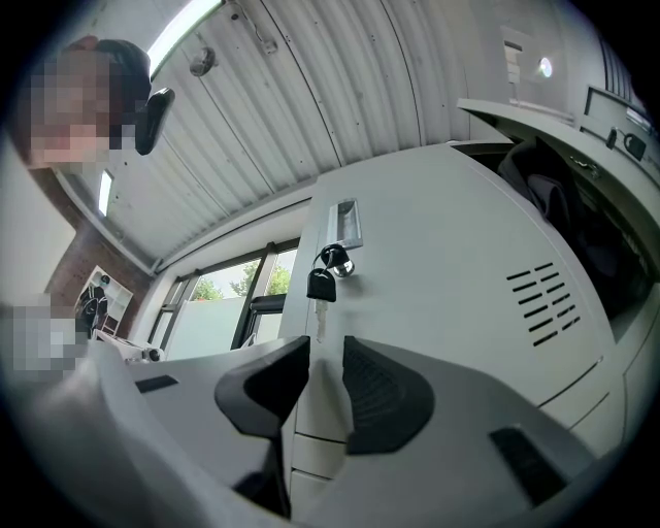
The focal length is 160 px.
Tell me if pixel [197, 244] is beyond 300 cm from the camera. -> no
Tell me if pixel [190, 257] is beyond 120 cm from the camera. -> yes
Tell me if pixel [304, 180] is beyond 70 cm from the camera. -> yes
